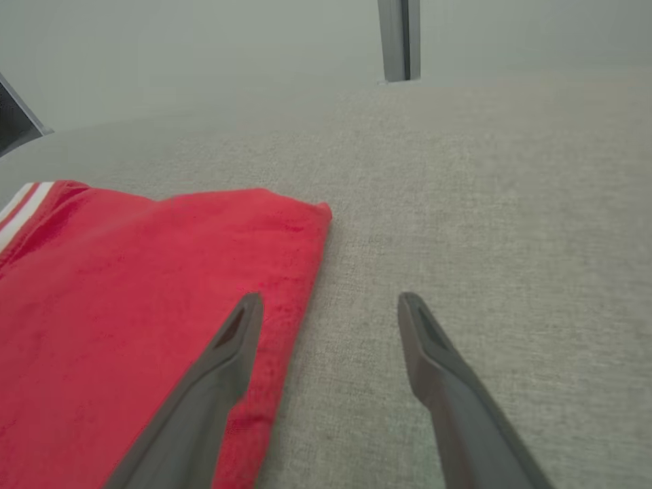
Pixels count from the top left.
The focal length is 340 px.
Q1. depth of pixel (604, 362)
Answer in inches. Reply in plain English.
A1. The range from the camera to pixel (604, 362) is 4.4 inches.

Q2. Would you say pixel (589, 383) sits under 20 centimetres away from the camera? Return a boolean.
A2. true

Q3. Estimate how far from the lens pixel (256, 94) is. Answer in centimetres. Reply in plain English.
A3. From where the picture was taken, pixel (256, 94) is about 73.6 centimetres away.

